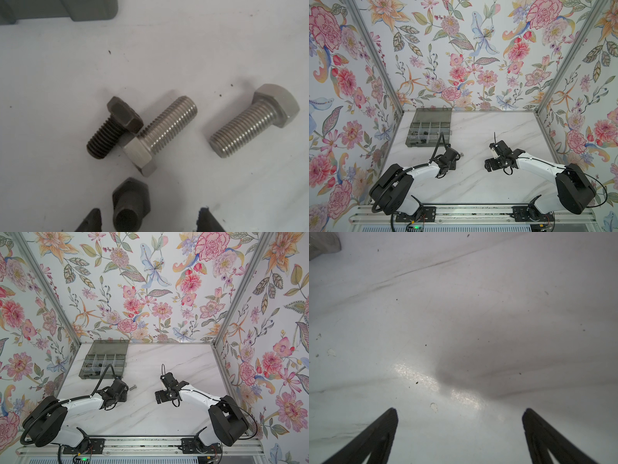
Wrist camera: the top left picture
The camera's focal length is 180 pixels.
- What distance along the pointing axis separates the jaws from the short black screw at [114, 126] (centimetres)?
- 2.8 cm.
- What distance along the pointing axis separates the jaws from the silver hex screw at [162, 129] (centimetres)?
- 2.7 cm.
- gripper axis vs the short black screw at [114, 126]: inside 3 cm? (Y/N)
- N.
